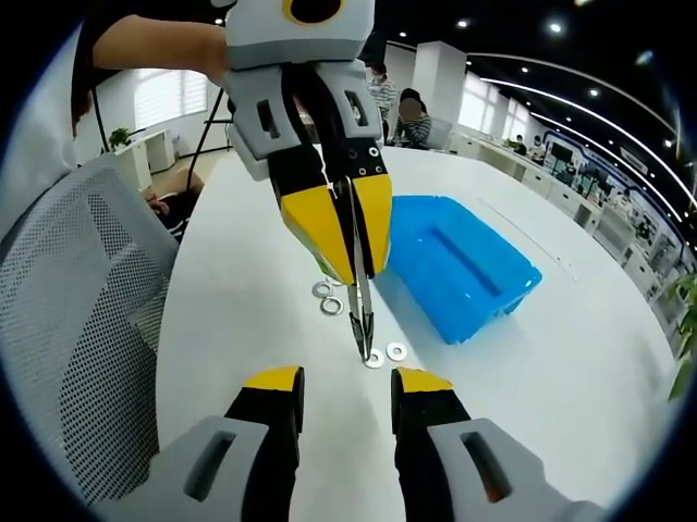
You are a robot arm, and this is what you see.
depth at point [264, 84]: 8.4 centimeters.
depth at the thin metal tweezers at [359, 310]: 11.7 centimeters.
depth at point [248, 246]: 23.6 centimeters.
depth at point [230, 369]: 13.2 centimeters.
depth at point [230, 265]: 21.0 centimeters.
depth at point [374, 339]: 16.7 centimeters.
